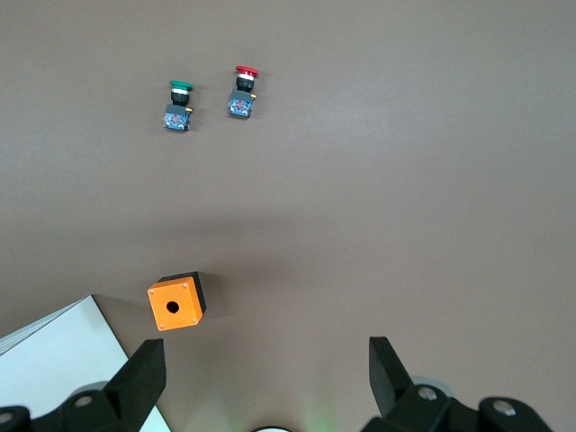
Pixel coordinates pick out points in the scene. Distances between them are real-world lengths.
the spot at pixel (29, 194) to the spot at pixel (31, 83) straight line ... 19.6cm.
depth at the spot at pixel (245, 307) ... 66.1cm.
the spot at pixel (145, 93) depth from viewpoint ... 59.8cm.
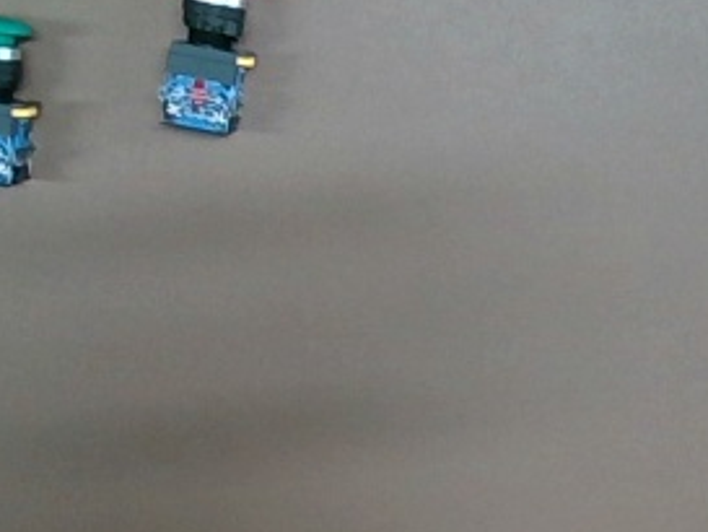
the spot at pixel (548, 356) to the spot at pixel (569, 99) straight line ... 13.6cm.
depth at the spot at pixel (418, 32) ... 51.9cm.
the spot at pixel (372, 471) depth from viewpoint ... 55.8cm.
